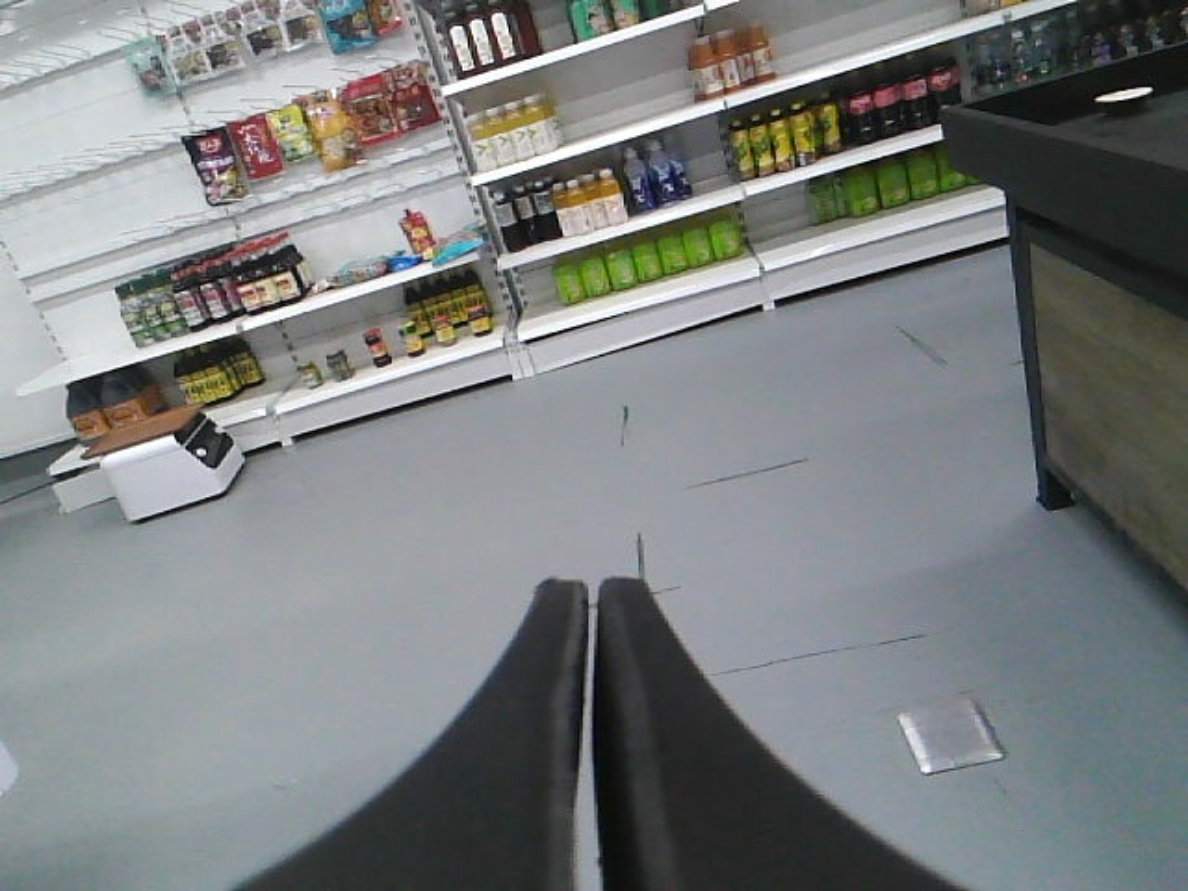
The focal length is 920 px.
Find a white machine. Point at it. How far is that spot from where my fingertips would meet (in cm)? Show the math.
Where the fingertips would meet: pixel (588, 649), depth ≈ 12.0 cm
White machine: pixel (167, 463), depth ≈ 306.2 cm
Ahead = object depth - fingertip depth = 306.2 - 12.0 = 294.2 cm
Right of the fingertips ≈ -138.7 cm
Down from the fingertips ≈ 10.8 cm
Distance = √(ahead² + right² + down²) = √(294.2² + (-138.7)² + 10.8²) = 325.4 cm
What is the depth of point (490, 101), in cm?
334.1
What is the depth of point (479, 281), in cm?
353.8
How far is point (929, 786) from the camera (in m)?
1.237
